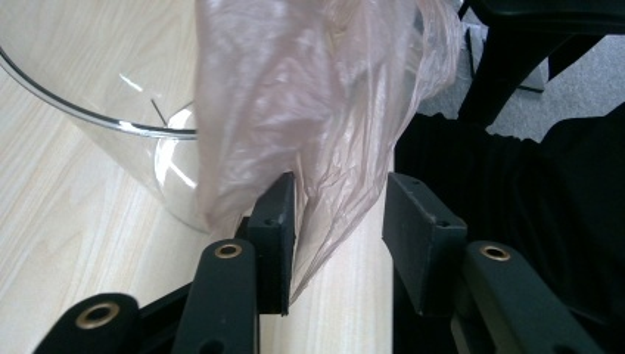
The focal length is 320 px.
Of point (130,233) and point (515,232), the lower depth value goes to point (130,233).
Ranking point (15,145) and point (490,248) by depth, the farther comes out as point (15,145).
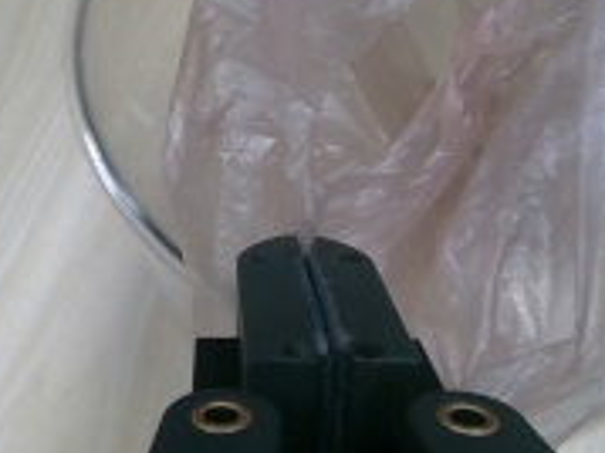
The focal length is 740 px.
Of point (82,403) and point (228,407), the lower depth value goes to point (228,407).
Ranking point (461,431) and point (82,38) by depth, the farther comes out as point (82,38).
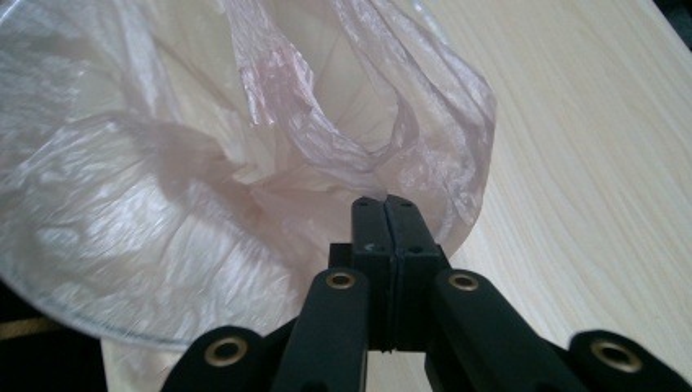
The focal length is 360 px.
Of point (119,237) and point (217,61), the lower depth value goes to point (119,237).
Ranking point (64,237) and point (622,115) by depth, the farther comes out as point (622,115).
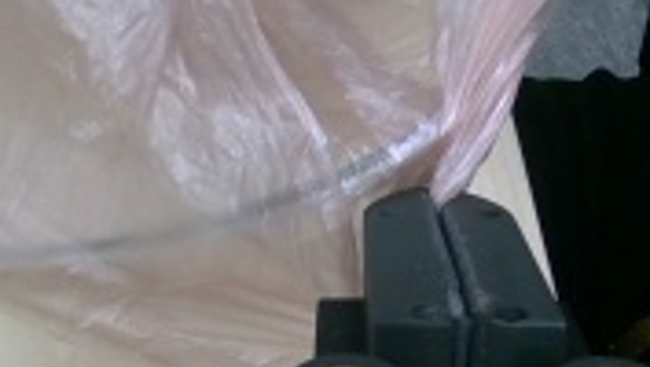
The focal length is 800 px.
Of point (560,225) and point (515,299), the lower depth value goes to point (515,299).
Ranking point (593,251) and point (593,1) by depth, the farther comes out as point (593,1).
